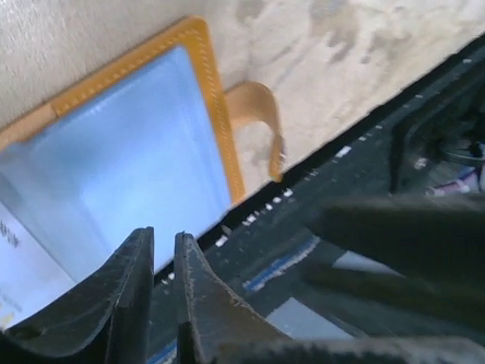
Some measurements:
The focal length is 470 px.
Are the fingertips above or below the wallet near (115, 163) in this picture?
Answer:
below
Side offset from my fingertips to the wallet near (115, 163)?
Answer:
18 mm to the left
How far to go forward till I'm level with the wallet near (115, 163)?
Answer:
30 mm
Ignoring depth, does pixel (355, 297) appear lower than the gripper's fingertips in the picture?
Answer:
yes
